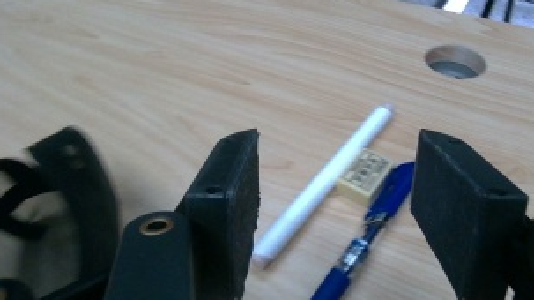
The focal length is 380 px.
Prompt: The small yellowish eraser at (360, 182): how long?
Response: 34 mm

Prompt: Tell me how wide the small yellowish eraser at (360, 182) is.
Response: 21 mm

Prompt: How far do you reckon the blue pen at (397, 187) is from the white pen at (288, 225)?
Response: 68 mm

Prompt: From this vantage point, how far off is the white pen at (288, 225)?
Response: 208 mm

